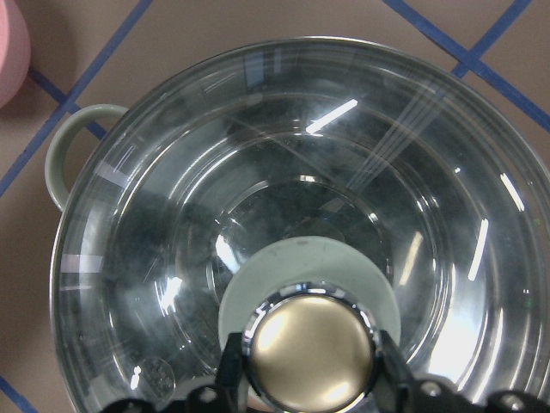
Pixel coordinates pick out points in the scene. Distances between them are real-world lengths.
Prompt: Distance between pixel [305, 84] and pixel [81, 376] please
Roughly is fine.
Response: 19 centimetres

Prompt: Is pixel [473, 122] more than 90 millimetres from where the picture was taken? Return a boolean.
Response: true

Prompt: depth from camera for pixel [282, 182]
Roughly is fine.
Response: Roughly 28 centimetres from the viewpoint.

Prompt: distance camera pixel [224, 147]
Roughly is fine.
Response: Looks like 25 centimetres.

